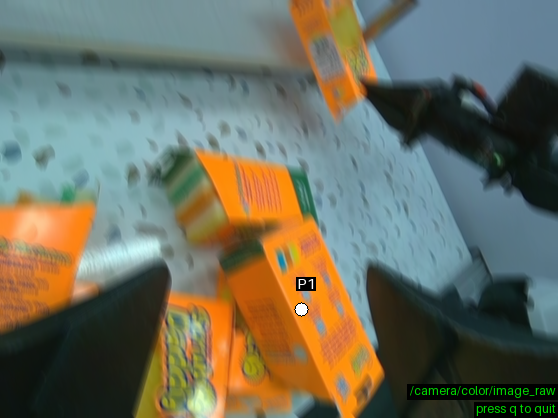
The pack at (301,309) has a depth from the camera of 0.269 m.
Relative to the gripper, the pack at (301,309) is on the right.
